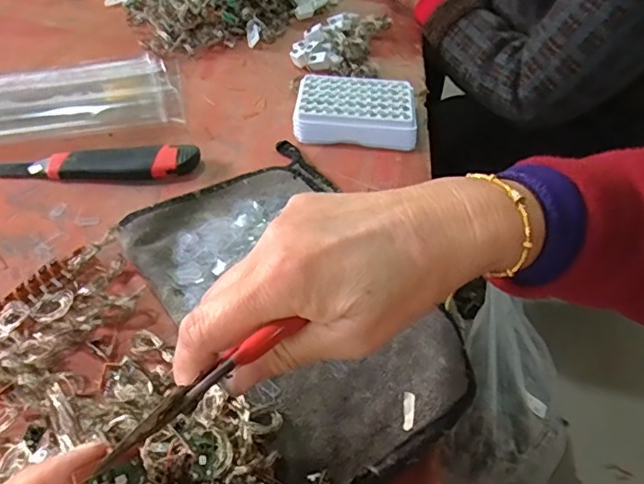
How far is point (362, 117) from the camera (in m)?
0.563
